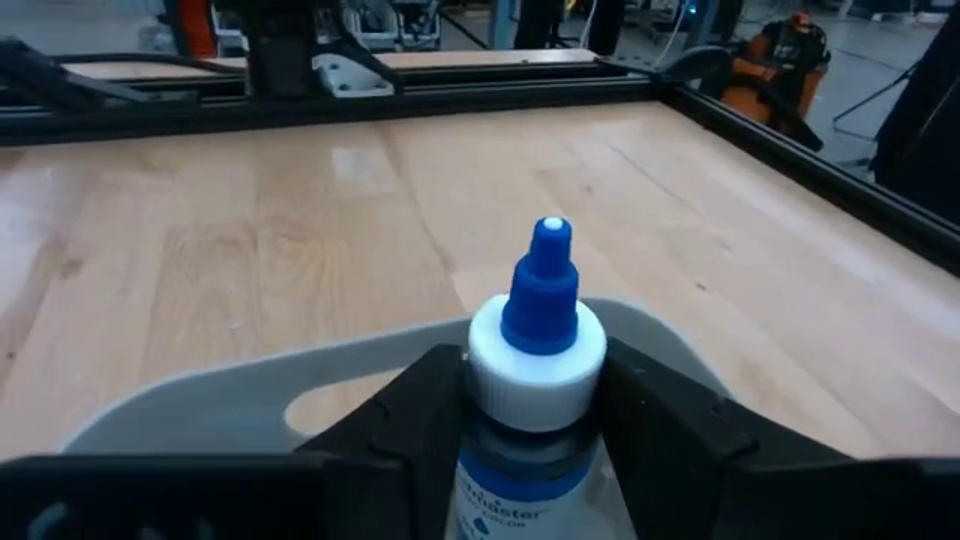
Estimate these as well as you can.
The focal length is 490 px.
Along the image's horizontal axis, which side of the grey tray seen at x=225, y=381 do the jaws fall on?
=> right
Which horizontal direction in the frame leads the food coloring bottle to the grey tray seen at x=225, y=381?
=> left
